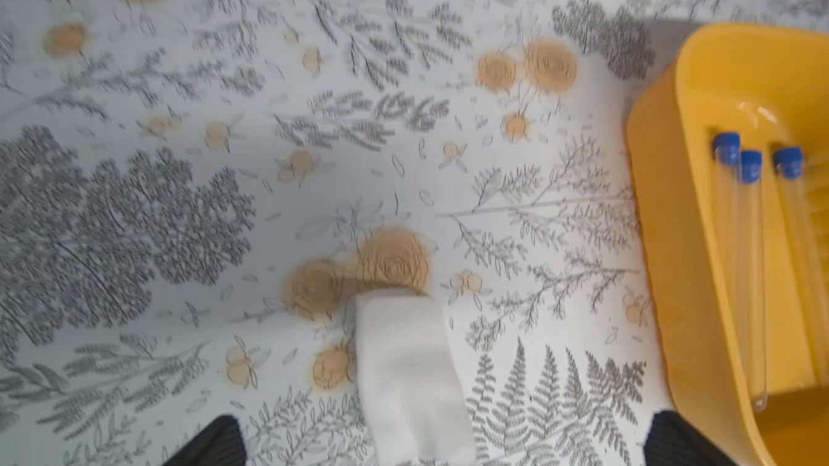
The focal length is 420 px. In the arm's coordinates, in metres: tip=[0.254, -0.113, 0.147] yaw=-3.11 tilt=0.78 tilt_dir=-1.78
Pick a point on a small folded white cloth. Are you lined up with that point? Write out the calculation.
Small folded white cloth: pixel (410, 378)
Spot straight below the gripper: (382, 371)
Gap right in the picture ≈ 0.015 m
Gap up in the picture ≈ -0.003 m
Picture right, in the arm's axes = (cos(yaw), sin(yaw)) = (cos(-3.11), sin(-3.11)) = (-1.000, -0.032)
Picture up, in the arm's axes = (-sin(yaw), cos(yaw)) = (0.032, -1.000)
Move = gap right × picture right + gap up × picture up = 0.015 × (-1.000, -0.032) + (-0.003) × (0.032, -1.000) = (-0.015, 0.003) m
New position = tip + move = (0.254, -0.113) + (-0.015, 0.003) = (0.239, -0.110) m
Distance to move = √((-0.015)² + 0.003²) = 0.015 m
Lined up (within 0.02 m)? 0.015 < 0.02, so yes
